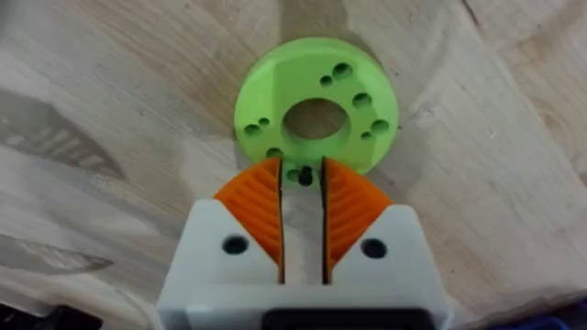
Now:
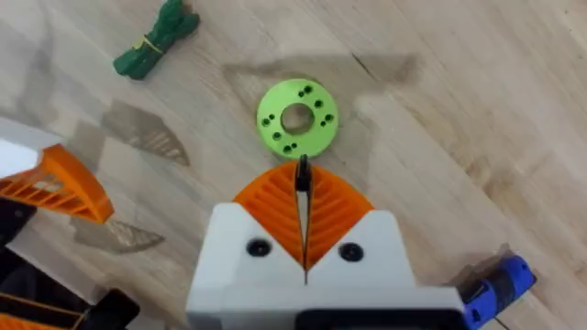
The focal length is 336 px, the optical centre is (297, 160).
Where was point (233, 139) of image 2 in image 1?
[195, 144]
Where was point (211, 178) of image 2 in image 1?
[166, 196]
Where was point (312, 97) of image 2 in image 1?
[347, 87]
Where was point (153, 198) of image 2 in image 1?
[80, 218]
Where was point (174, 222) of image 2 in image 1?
[122, 246]
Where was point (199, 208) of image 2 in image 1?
[155, 232]
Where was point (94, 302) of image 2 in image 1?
[41, 314]
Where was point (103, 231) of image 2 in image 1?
[18, 252]
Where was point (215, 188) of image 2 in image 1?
[176, 209]
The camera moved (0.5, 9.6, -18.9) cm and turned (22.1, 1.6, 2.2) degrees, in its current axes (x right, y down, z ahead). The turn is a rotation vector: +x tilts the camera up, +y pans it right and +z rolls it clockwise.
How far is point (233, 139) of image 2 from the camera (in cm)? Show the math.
Same point in image 1: (195, 144)
Lens distortion: small
Without the rotation = (195, 144) rotated by (-22.1, -1.6, -2.2) degrees = (180, 283)
Parallax in y = 283 - 139 = 144 px
Pixels from centre = 283 - 160 = 123 px
Depth = (focal length · move down - pixels from centre · move ahead) / parallax = (336 · 9.6 - 123 · (-18.9)) / 144 = (3225.6 - (-2324.7)) / 144 = 5550.3 / 144 = 38.5 cm
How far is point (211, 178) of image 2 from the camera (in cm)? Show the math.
Same point in image 1: (166, 196)
Lens distortion: small
Without the rotation = (166, 196) rotated by (-22.1, -1.6, -2.2) degrees = (141, 348)
Parallax in y = 348 - 178 = 170 px
Pixels from centre = 348 - 160 = 188 px
Depth = (focal length · move down - pixels from centre · move ahead) / parallax = (336 · 9.6 - 188 · (-18.9)) / 170 = (3225.6 - (-3553.2)) / 170 = 6778.8 / 170 = 39.9 cm
